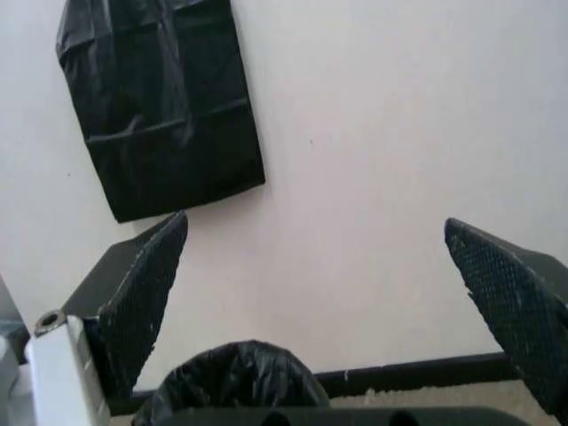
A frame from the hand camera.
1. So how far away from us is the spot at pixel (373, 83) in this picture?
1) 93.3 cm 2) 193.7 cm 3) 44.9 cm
3) 44.9 cm
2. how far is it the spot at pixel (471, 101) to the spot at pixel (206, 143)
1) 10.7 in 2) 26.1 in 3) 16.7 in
3) 16.7 in
